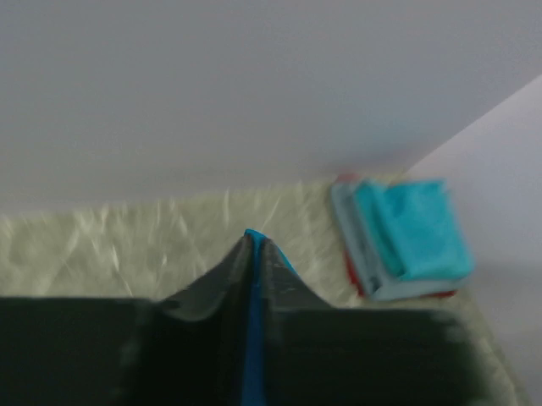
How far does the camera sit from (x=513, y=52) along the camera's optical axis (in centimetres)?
48.2

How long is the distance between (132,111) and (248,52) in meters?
0.124

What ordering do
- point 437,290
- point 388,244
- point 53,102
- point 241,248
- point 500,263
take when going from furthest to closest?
point 500,263 → point 437,290 → point 388,244 → point 53,102 → point 241,248

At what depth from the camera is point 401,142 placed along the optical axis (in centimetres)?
64.0

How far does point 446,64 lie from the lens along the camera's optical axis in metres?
0.446

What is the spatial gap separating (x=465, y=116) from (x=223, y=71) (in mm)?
536

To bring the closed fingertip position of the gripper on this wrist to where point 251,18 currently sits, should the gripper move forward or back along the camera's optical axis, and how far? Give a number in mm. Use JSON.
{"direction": "forward", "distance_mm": 122}

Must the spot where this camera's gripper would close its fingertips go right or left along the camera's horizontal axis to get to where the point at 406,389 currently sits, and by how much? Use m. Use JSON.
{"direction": "right", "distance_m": 0.018}

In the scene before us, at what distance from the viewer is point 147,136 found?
357 millimetres

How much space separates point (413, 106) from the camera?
0.522m

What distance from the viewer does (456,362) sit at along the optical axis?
30 mm

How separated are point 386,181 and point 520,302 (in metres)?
0.354

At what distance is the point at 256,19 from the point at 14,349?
29.7 centimetres

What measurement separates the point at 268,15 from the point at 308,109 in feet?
0.530

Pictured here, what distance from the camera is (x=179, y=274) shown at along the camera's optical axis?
1.438ft

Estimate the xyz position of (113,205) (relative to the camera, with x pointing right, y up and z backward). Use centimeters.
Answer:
(-20.9, 0.0, -44.2)

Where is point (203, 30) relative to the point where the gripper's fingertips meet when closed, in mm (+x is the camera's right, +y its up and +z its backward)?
(-48, 159, -117)

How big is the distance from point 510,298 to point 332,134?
50.9 centimetres

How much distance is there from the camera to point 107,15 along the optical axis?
0.228 m

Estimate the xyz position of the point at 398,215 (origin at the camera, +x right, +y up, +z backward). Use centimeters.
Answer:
(23.4, -1.8, -60.1)

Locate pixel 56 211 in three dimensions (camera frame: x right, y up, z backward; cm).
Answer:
(-26.3, -0.7, -40.4)

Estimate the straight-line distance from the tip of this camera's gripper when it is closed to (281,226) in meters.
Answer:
0.407

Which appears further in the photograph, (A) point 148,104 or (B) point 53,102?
(A) point 148,104

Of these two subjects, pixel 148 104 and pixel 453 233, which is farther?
pixel 453 233

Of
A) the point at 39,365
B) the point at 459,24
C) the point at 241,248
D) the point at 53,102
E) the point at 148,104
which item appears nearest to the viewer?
the point at 39,365

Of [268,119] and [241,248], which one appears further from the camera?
[268,119]

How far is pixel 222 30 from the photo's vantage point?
273mm
